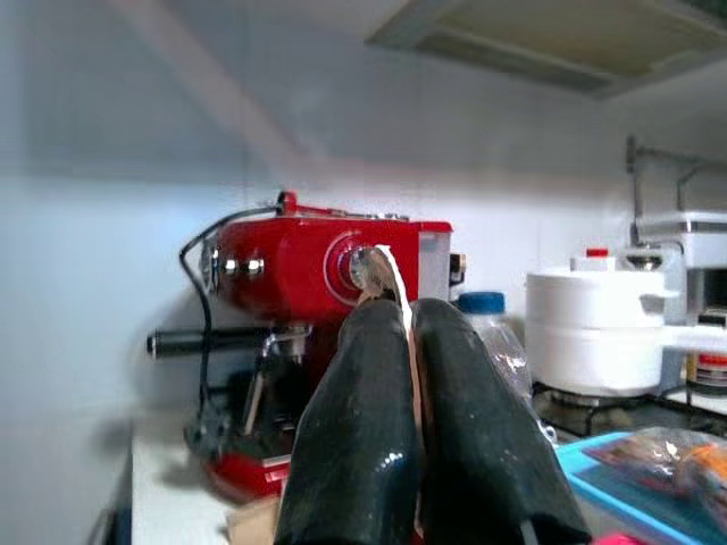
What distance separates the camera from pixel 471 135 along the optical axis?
0.808 meters

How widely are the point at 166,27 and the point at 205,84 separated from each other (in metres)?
0.074

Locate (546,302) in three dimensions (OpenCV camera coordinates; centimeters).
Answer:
(24.4, 4.1, 62.4)

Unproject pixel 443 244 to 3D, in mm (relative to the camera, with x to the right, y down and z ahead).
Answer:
(86, -31, 517)

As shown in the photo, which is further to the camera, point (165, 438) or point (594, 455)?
point (165, 438)

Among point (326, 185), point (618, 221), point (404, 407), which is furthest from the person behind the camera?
point (618, 221)

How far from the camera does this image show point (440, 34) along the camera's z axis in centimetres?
69.5

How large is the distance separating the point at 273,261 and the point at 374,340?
1.116 feet

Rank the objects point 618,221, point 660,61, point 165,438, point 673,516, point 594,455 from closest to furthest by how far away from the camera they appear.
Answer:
point 673,516, point 594,455, point 165,438, point 660,61, point 618,221

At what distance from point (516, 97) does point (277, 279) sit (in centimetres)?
65.3

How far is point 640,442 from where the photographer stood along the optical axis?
294 mm

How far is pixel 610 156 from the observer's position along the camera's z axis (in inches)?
37.26

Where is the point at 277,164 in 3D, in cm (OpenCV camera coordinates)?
(-11.9, -14.6, 62.3)

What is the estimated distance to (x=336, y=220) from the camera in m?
0.422

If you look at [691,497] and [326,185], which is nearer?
[691,497]

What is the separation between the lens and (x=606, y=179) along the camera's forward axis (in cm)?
94.3

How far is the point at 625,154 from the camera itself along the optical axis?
96.6cm

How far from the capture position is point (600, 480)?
298 mm

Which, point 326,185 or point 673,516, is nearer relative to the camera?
point 673,516

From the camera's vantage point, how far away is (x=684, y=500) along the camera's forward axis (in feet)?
0.873

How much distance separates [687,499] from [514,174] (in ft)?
2.174

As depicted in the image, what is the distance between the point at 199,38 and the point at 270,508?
534 mm

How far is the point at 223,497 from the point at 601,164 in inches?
35.68
